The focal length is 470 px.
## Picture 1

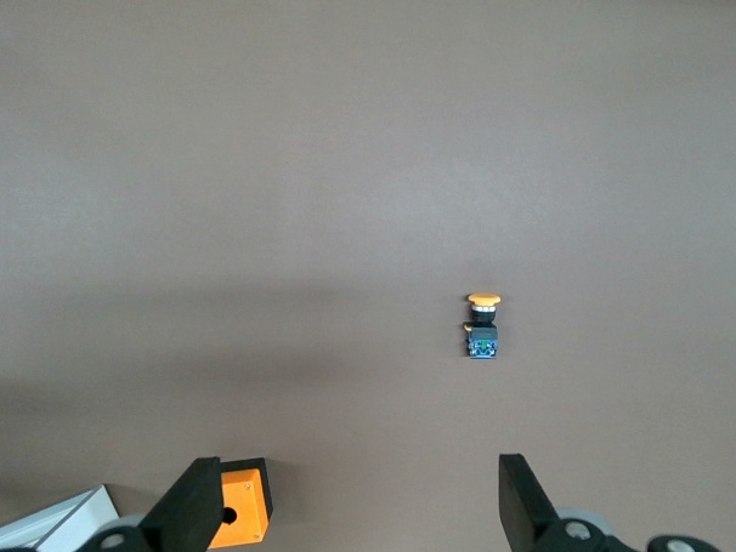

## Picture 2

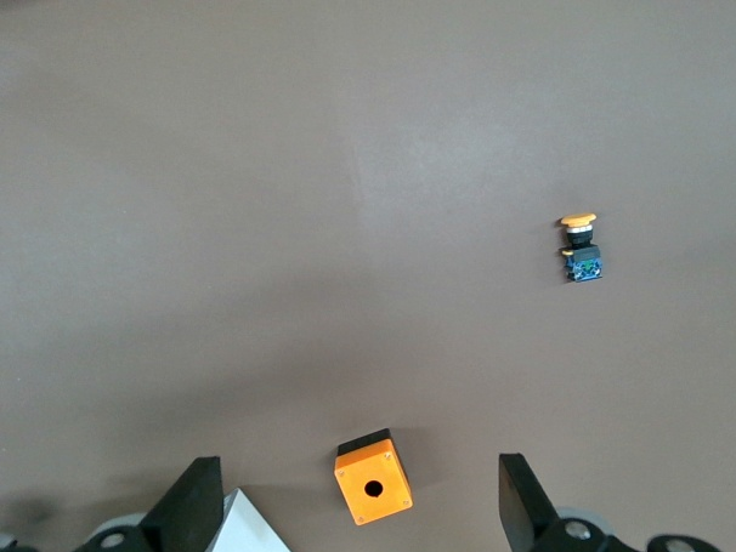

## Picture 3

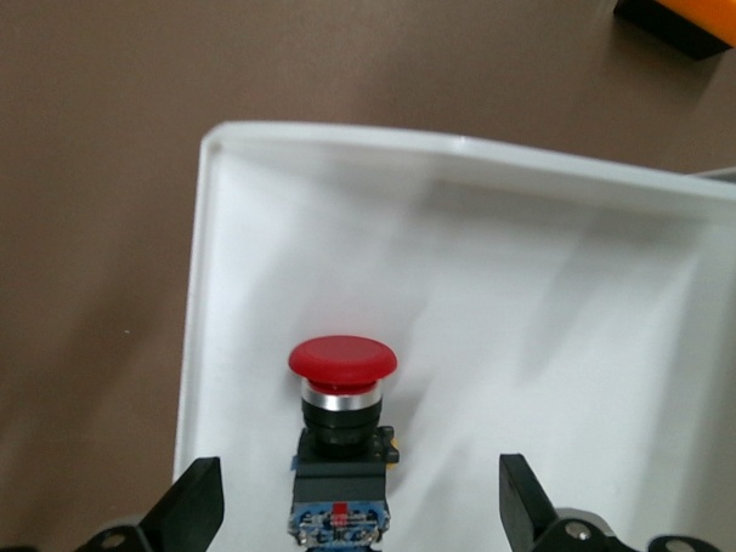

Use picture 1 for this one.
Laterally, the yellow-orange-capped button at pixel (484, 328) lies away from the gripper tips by 5.0 in right.
